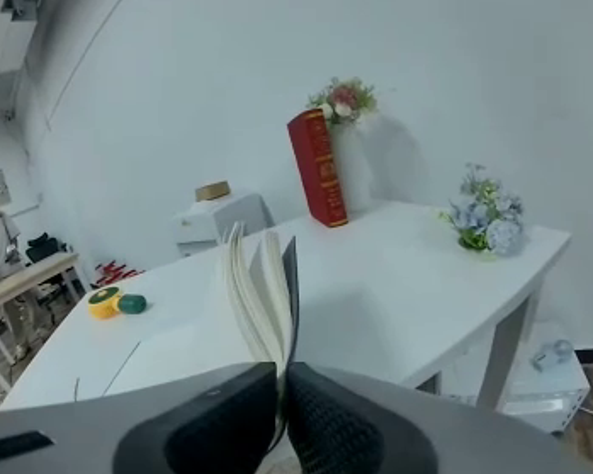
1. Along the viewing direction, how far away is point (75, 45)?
Roughly 131.5cm
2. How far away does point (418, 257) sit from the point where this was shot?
Roughly 37.8cm
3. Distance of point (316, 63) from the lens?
Roughly 74.7cm
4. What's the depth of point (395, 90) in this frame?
Roughly 68.3cm
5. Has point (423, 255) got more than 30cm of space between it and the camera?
Yes
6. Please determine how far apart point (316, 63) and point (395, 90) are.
Roughly 27.1cm
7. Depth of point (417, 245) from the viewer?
Roughly 41.7cm
